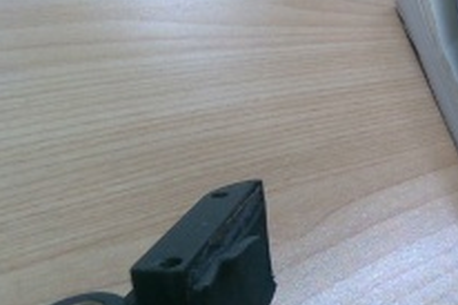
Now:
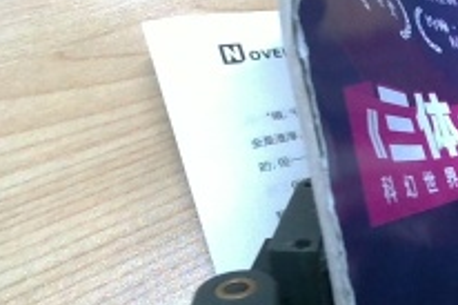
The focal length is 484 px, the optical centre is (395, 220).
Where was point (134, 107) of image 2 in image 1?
[386, 28]
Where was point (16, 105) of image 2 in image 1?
[326, 15]
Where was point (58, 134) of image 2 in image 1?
[349, 31]
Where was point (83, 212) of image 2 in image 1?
[366, 67]
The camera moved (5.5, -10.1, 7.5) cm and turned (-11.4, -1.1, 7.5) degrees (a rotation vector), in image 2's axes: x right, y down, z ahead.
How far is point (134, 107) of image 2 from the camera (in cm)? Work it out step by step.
Same point in image 1: (386, 28)
Lens distortion: small
Corrected for the turn = (386, 28) rotated by (11.4, 1.1, -7.5) degrees = (360, -92)
Disparity in x = 360 - 134 = 226 px
Pixels from centre = 360 - 395 = -35 px
Depth = (focal length * move right - pixels from centre * move ahead) / disparity = (484 * 5.5 - (-35) * 7.5) / 226 = (2662 - (-262.5)) / 226 = 2924.5 / 226 = 12.9 cm
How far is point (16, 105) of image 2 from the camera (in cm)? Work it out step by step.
Same point in image 1: (326, 15)
Lens distortion: too large to triangulate
Depth by eye: about 12.2 cm
